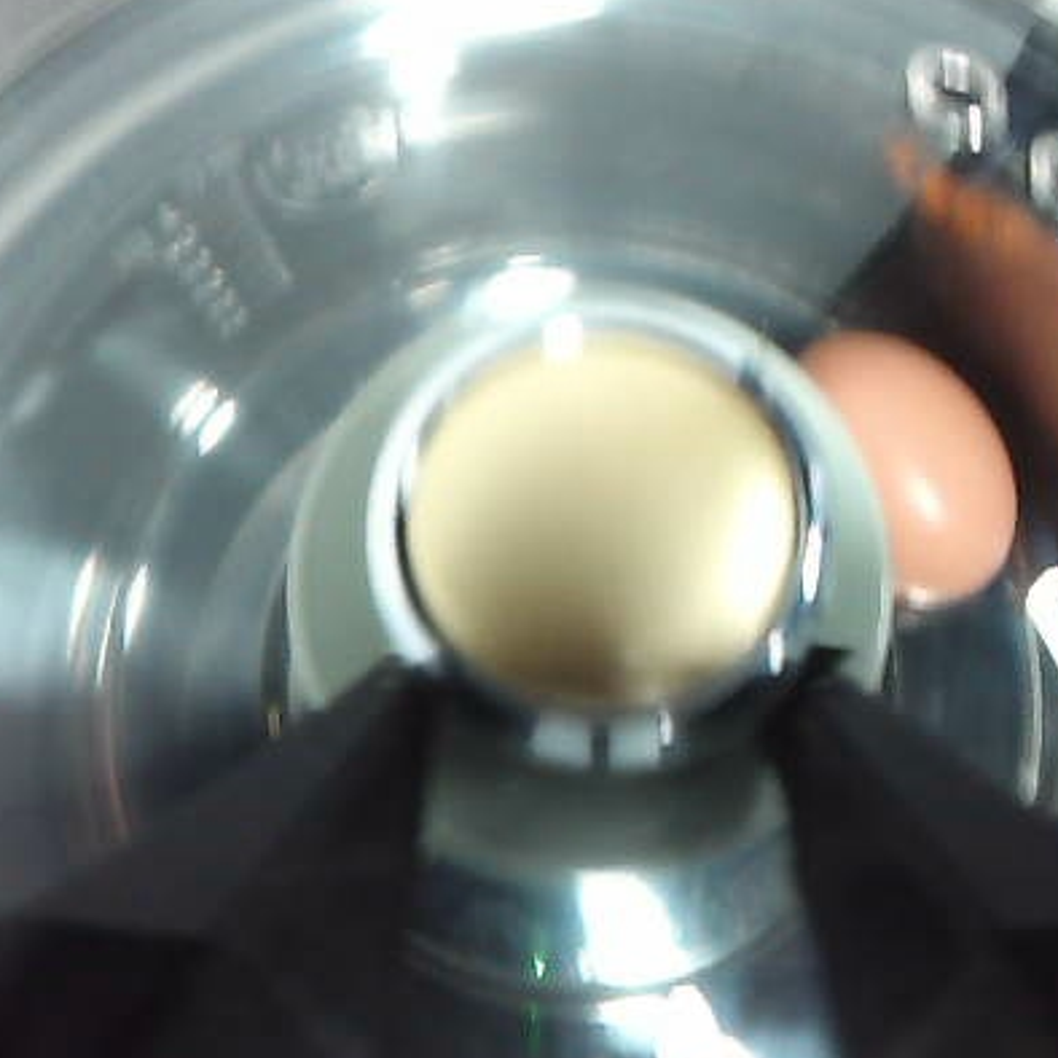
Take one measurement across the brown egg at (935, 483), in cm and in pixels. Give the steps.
Physical size ≈ 5.4 cm
Edge pixels: (874, 331), (979, 590)
Size in the image = √((979 - 874)² + (590 - 331)²) = 279 px
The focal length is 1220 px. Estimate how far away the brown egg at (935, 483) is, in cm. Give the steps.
Distance = focal length × physical size / size in the image = 1220 × 5.4 / 279 = 23.6 cm
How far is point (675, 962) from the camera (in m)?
0.127
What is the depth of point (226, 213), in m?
0.212
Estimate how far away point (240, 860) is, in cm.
8.6
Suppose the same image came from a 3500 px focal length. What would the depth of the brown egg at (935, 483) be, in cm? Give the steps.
Distance = focal length × physical size / size in the image = 3500 × 5.4 / 279 = 67.7 cm
